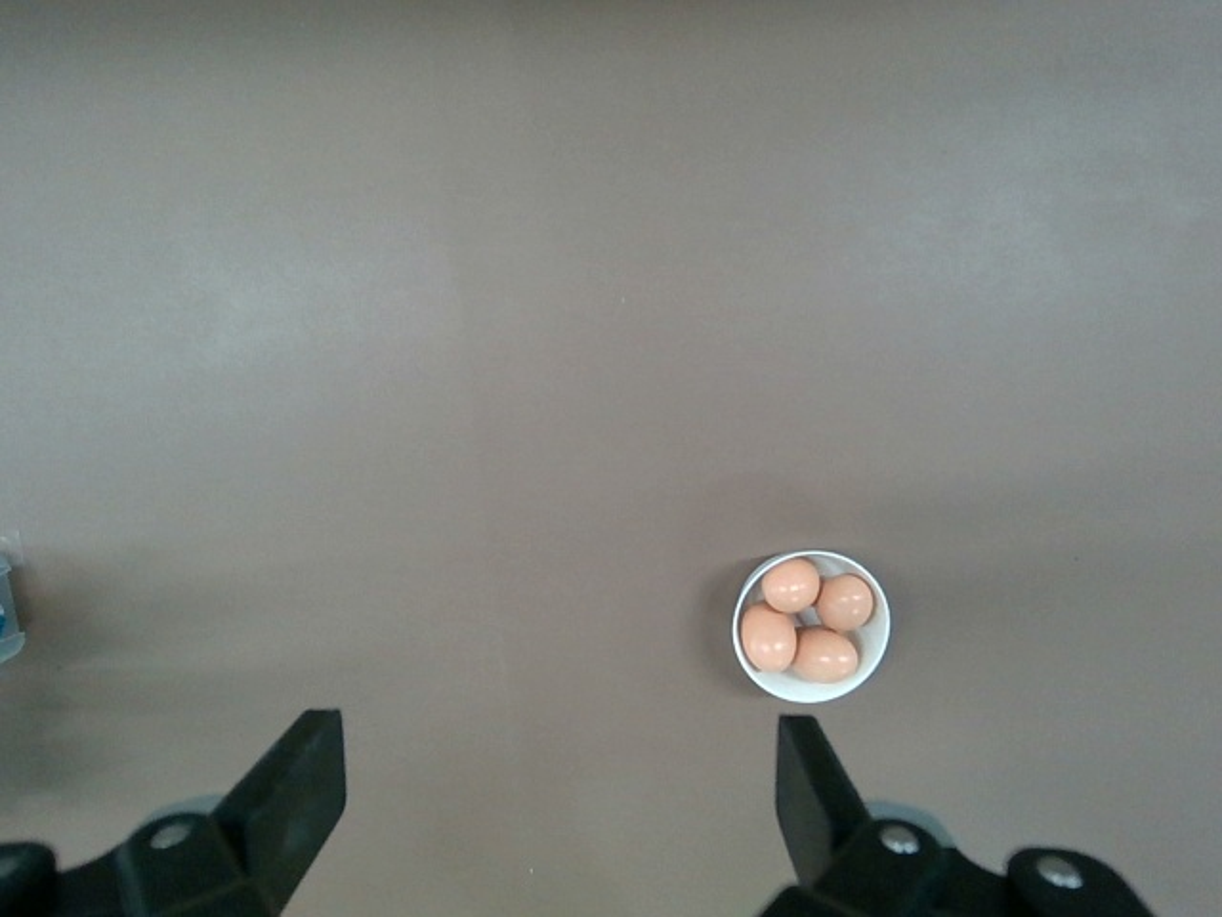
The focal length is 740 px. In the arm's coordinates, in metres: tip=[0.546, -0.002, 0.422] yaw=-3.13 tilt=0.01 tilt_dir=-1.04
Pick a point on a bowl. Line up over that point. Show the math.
Bowl: pixel (871, 639)
Going straight down, the gripper lands at: (600, 482)
Error right in the image ≈ 0.202 m
Error up in the image ≈ -0.116 m
Image right, in the arm's axes = (cos(yaw), sin(yaw)) = (cos(-3.13), sin(-3.13)) = (-1.000, -0.012)
Image up, in the arm's axes = (-sin(yaw), cos(yaw)) = (0.012, -1.000)
Move = error right × image right + error up × image up = 0.202 × (-1.000, -0.012) + (-0.116) × (0.012, -1.000) = (-0.203, 0.114) m
Goal = tip + move = (0.546, -0.002) + (-0.203, 0.114) = (0.343, 0.112) m
Length of the move = √((-0.203)² + 0.114²) = 0.233 m
Already lined up (within 0.02 m)? 0.233 ≥ 0.02, so no
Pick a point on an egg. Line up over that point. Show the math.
Egg: pixel (770, 635)
Going straight down, the gripper lands at: (600, 482)
Error right in the image ≈ 0.124 m
Error up in the image ≈ -0.108 m
Image right, in the arm's axes = (cos(yaw), sin(yaw)) = (cos(-3.13), sin(-3.13)) = (-1.000, -0.012)
Image up, in the arm's axes = (-sin(yaw), cos(yaw)) = (0.012, -1.000)
Move = error right × image right + error up × image up = 0.124 × (-1.000, -0.012) + (-0.108) × (0.012, -1.000) = (-0.125, 0.107) m
Goal = tip + move = (0.546, -0.002) + (-0.125, 0.107) = (0.421, 0.105) m
Length of the move = √((-0.125)² + 0.107²) = 0.165 m
Already lined up (within 0.02 m)? 0.165 ≥ 0.02, so no
